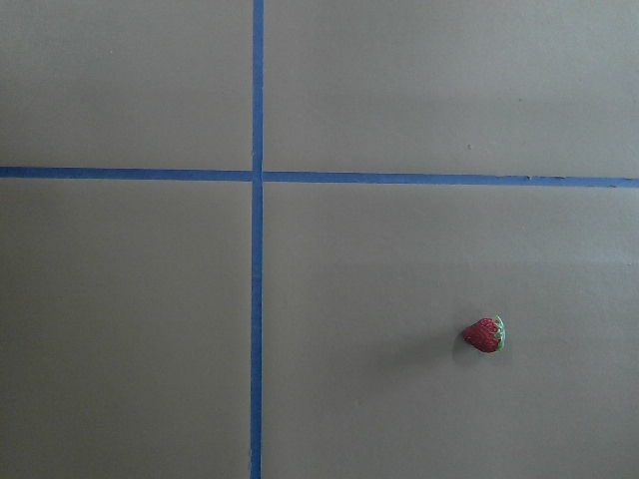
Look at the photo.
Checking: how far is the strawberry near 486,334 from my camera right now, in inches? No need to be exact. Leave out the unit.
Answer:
16
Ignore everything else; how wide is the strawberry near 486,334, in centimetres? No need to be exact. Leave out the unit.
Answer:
3
